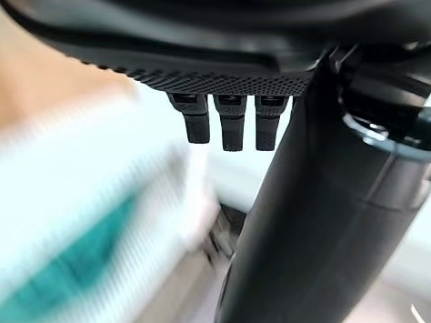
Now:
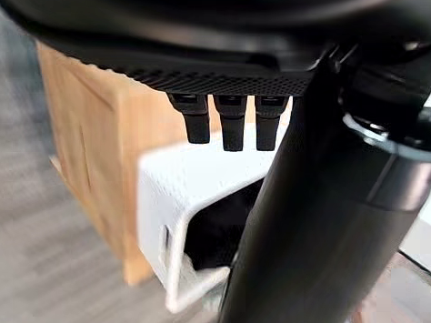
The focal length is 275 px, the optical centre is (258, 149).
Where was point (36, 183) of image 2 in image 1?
out of view
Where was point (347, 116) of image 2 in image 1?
on the gripper
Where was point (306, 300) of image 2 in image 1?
on the gripper
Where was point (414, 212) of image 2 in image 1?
on the gripper
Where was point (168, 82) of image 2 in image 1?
on the gripper
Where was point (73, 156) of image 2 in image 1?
out of view
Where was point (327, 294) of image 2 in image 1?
on the gripper
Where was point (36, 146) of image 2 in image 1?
out of view
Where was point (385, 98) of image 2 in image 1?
on the gripper
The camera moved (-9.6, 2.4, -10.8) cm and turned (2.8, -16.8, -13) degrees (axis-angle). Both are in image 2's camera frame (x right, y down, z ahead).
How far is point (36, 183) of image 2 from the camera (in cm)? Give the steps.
Match in image 1: out of view, so can't triangulate
Depth ≈ 75.0 cm
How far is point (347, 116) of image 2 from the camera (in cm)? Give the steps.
Match in image 1: it moves with the camera, so can't triangulate
Depth ≈ 5.2 cm
